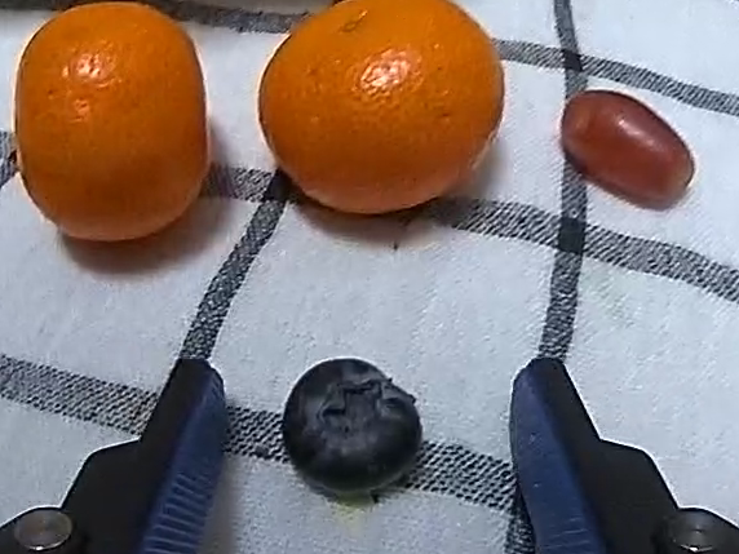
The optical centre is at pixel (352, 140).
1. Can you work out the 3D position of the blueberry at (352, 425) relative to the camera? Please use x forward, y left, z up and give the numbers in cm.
(11.4, 0.2, -3.9)
